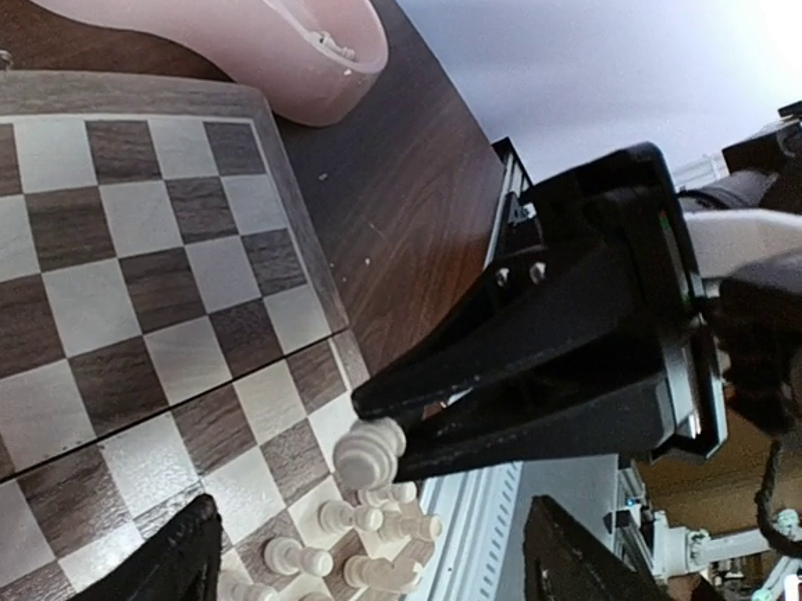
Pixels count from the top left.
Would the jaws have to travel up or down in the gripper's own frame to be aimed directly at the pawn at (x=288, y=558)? down
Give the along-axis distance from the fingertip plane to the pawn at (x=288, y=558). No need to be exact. 4 cm
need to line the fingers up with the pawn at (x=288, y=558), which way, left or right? left
